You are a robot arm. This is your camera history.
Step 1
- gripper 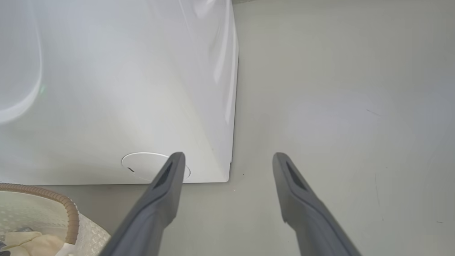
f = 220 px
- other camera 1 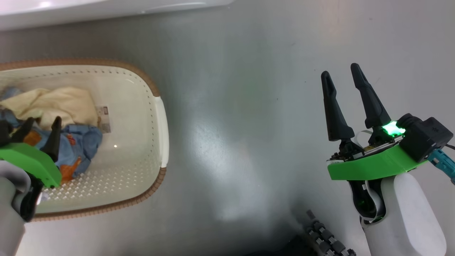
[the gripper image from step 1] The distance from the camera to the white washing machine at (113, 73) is 7.5 inches.
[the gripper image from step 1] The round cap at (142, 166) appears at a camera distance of 12.9 inches.
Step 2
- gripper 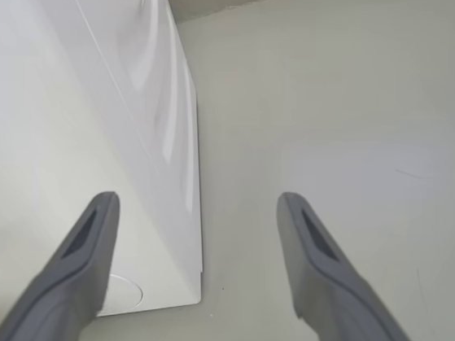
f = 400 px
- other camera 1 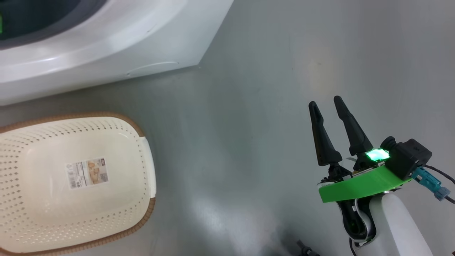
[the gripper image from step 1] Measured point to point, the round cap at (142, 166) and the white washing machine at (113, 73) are 6.9 inches apart.
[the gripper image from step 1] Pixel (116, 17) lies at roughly 5.9 inches from the camera.
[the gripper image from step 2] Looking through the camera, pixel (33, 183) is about 11.0 inches away.
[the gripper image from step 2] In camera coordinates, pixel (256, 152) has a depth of 24.3 inches.
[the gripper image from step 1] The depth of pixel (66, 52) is 6.9 inches.
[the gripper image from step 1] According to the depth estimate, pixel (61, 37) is 6.4 inches from the camera.
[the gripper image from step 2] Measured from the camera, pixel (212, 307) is 18.4 inches away.
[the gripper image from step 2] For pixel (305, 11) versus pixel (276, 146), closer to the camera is pixel (276, 146).
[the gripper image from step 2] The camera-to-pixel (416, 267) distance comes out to 18.1 inches.
